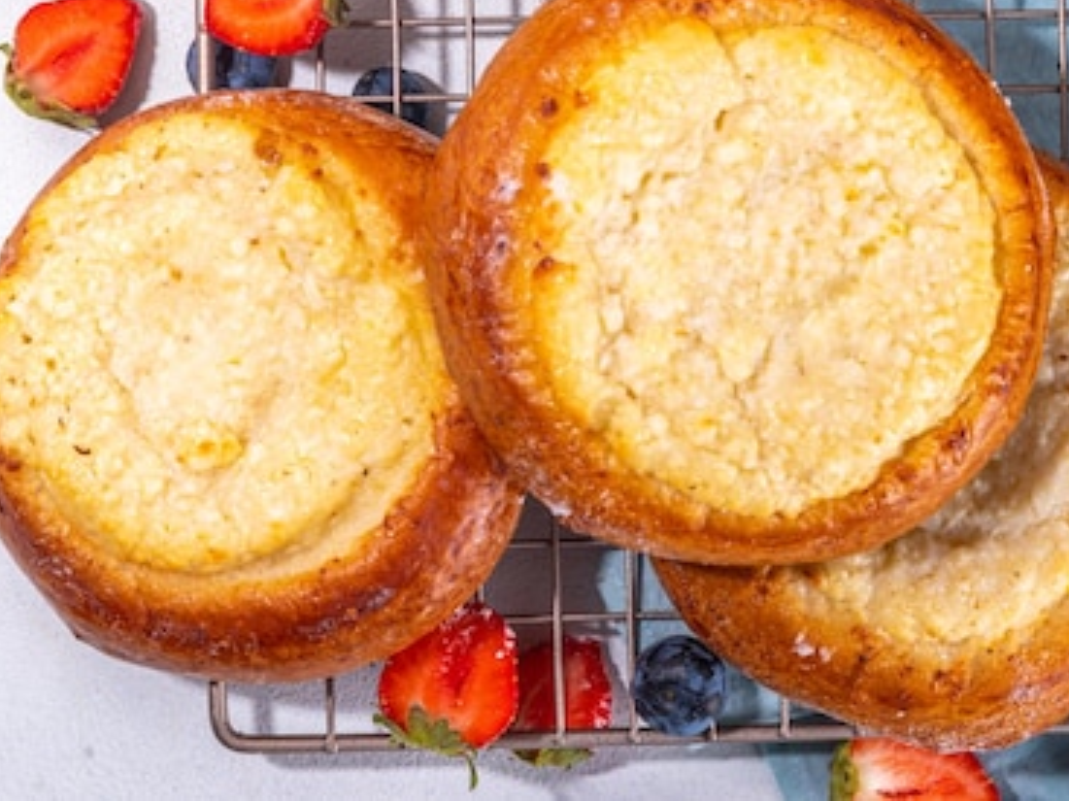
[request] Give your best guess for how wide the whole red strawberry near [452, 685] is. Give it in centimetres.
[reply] I'd say 2.5 cm.
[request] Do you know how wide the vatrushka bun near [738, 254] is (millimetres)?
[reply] 103 mm or so.
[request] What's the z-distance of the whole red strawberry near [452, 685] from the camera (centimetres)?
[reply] Estimated at 55.6 cm.
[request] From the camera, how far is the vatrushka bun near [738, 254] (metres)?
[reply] The depth is 0.483 m.
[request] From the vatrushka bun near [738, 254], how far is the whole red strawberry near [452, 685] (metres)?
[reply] approx 0.119 m
